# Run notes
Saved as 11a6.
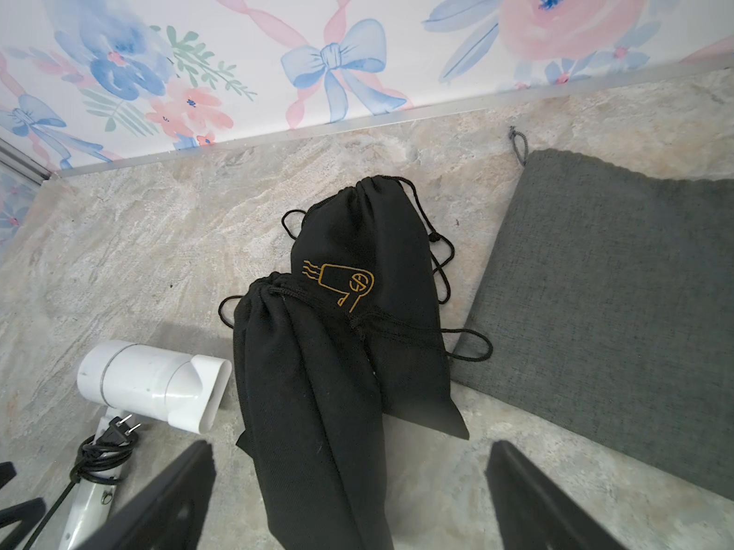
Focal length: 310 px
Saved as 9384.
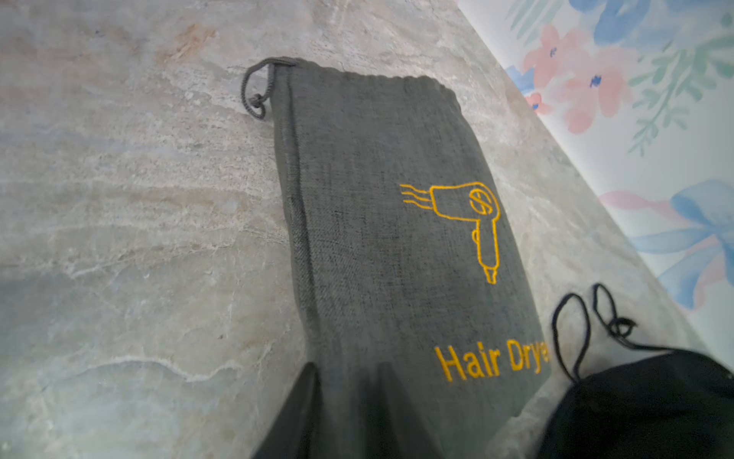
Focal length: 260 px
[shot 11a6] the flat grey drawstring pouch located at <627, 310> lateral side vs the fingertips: right
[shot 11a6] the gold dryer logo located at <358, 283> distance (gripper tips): 203 millimetres
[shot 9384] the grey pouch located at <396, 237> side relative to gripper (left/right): right
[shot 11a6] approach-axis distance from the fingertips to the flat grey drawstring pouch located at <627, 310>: 174 millimetres
